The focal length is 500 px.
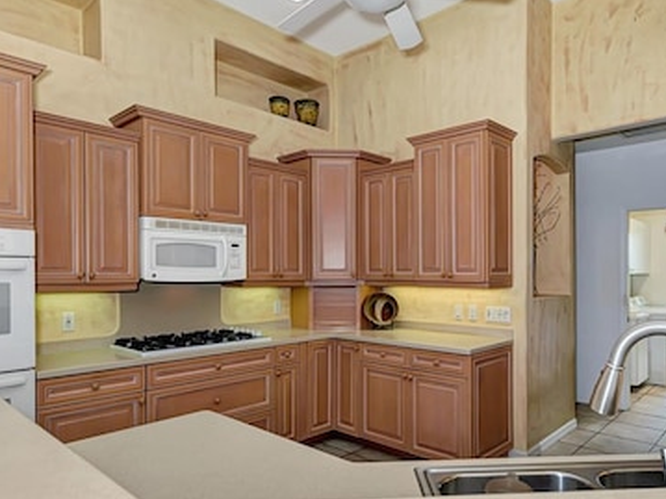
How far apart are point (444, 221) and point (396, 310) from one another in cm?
104

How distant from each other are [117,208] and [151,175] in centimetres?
31

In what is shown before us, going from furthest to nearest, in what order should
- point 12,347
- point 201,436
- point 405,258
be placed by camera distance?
point 405,258 → point 12,347 → point 201,436

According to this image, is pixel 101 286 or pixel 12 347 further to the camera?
pixel 101 286

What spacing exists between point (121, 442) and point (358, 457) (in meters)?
2.56

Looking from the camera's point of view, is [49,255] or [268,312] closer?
[49,255]

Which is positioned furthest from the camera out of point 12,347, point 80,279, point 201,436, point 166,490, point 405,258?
point 405,258

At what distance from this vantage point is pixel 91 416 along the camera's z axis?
2.87 m

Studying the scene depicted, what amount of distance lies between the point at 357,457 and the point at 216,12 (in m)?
3.71

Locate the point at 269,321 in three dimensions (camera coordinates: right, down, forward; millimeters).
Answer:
(-541, 657, 4506)

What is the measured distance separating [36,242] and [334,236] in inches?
84.3

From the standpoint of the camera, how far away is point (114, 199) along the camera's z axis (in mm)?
3312

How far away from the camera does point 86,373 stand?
2.86 m

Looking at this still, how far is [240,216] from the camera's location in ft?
12.7

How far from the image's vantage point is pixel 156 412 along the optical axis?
10.2 ft

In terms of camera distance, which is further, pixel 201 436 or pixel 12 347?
pixel 12 347

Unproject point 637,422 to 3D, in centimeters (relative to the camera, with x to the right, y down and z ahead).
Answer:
(283, 160, 428)

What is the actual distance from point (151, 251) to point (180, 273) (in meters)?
0.25

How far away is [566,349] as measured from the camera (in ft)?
13.5

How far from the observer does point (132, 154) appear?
3.40 m

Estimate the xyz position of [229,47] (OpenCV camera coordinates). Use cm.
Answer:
(-84, -168, 437)

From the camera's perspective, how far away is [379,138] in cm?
467

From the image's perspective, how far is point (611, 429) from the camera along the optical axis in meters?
4.14
